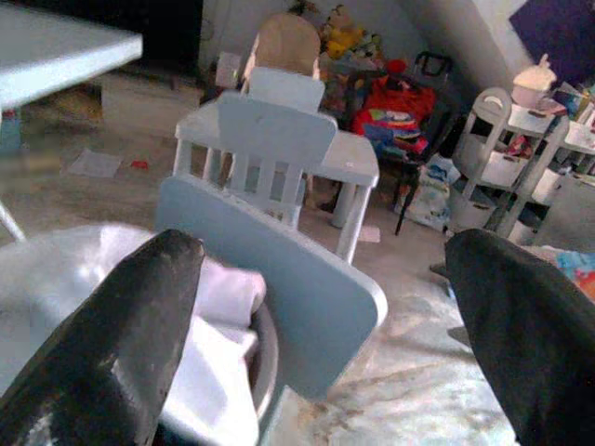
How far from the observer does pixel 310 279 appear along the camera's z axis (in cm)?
43.2

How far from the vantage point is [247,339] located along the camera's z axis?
347mm

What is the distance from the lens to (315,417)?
95.5 cm

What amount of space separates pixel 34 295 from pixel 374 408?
0.938 meters

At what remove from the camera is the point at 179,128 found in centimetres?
122.5

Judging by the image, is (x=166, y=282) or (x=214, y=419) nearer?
(x=166, y=282)

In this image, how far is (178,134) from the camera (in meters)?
1.233

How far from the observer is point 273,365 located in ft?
1.162

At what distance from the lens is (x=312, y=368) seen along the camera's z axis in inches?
17.58

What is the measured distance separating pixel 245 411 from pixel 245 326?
0.376ft

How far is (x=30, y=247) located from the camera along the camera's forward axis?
0.382 m

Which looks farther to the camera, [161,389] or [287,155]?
[287,155]

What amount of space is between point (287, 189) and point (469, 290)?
1182 mm

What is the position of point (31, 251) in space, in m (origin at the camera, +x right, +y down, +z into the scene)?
(-0.264, 0.029, 0.372)

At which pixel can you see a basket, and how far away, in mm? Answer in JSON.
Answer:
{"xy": [264, 361], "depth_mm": 354}

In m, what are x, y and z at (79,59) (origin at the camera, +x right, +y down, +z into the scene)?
(-0.384, -0.288, 0.659)

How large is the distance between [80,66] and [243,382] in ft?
2.105

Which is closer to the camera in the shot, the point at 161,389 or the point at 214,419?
the point at 161,389
